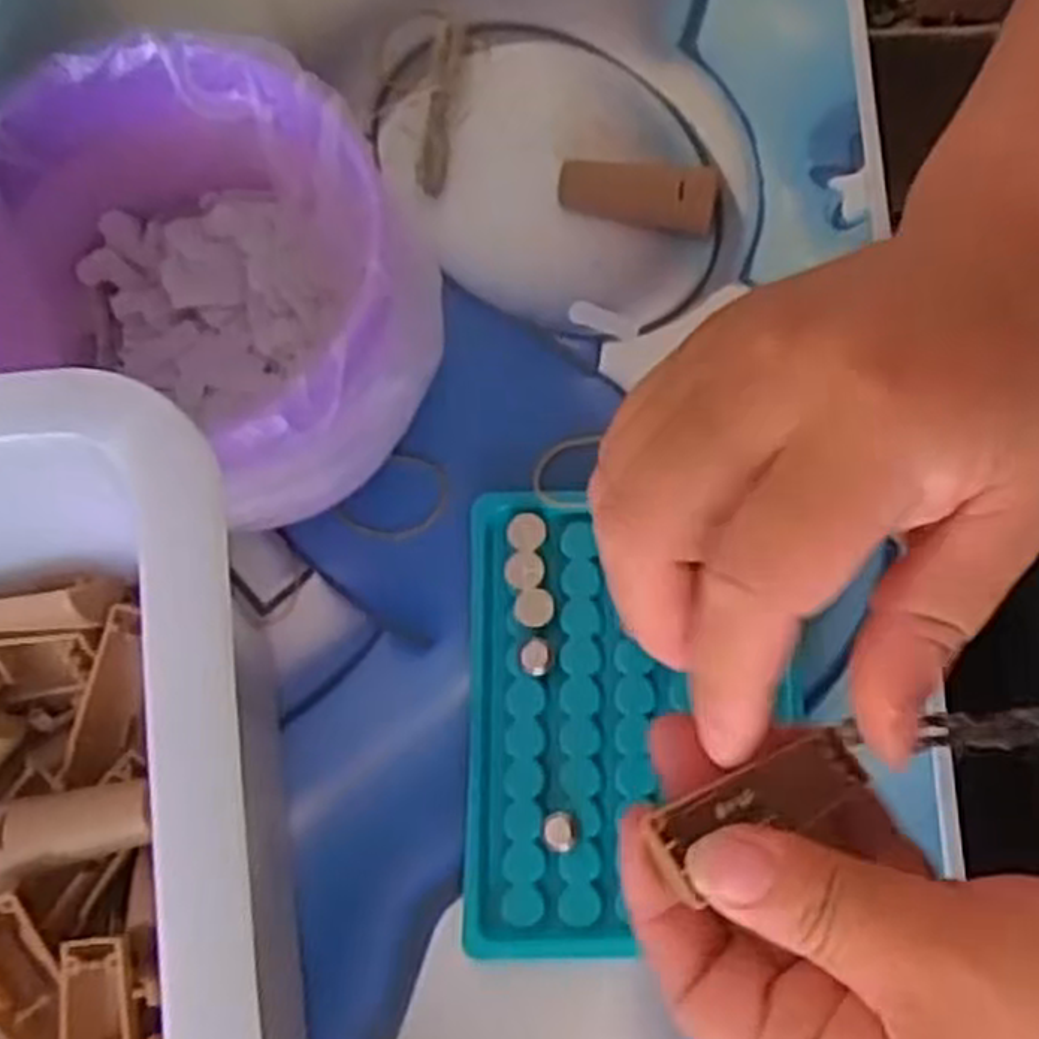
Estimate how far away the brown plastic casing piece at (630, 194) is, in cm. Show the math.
Opposite edges: (557, 185), (721, 204)
True size ≈ 5.2 cm
Size in pixels = √((721 - 557)² + (204 - 185)²) = 165 px
Focal length ≈ 1120 px
Depth = focal length × true size / size in pixels = 1120 × 5.2 / 165 = 35.3 cm
